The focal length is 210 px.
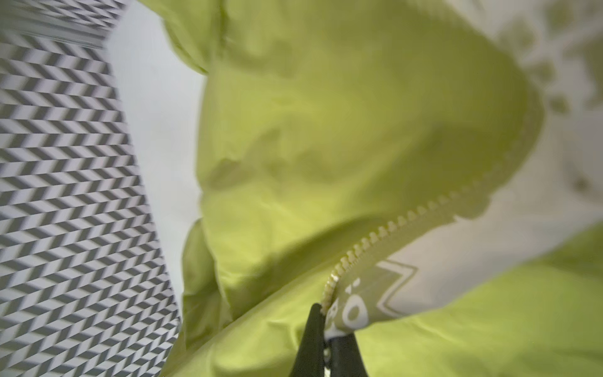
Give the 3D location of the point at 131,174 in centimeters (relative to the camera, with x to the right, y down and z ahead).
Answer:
(-48.5, -4.7, 55.3)

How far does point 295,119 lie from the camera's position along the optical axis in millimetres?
147

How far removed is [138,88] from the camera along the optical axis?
0.447 m

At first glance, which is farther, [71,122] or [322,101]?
[71,122]

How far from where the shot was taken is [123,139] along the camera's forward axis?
1.745 ft

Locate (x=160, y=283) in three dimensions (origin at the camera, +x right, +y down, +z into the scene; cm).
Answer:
(-47.2, 25.8, 63.8)

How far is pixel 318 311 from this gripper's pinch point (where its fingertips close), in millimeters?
11

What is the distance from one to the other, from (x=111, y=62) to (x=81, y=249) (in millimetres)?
424

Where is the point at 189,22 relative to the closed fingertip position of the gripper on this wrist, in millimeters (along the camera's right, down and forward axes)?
(-110, -191, 90)

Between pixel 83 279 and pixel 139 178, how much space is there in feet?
0.839

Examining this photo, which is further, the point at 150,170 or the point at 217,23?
the point at 150,170

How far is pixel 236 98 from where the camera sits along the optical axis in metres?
0.176

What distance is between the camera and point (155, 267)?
0.622 meters

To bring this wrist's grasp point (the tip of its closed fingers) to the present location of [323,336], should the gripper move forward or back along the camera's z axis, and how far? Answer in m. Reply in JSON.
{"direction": "back", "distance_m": 0.023}

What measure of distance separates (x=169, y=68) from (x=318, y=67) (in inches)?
13.45

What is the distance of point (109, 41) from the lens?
480mm

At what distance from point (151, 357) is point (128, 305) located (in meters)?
0.195

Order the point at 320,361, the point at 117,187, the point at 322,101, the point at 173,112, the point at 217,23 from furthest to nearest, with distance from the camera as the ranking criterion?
the point at 117,187, the point at 173,112, the point at 217,23, the point at 322,101, the point at 320,361

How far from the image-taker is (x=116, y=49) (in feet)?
1.529

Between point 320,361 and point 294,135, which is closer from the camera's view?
point 320,361

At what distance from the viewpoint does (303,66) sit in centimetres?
13.8

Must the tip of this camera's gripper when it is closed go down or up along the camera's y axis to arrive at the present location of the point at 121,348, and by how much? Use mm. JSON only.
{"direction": "down", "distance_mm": 354}

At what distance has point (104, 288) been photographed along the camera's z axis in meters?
0.540

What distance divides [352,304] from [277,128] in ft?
0.394

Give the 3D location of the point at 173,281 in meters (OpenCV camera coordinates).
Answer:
(-0.385, 0.224, 0.568)

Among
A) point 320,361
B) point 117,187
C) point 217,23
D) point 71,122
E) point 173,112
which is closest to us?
point 320,361

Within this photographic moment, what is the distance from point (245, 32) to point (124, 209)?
2.023 feet
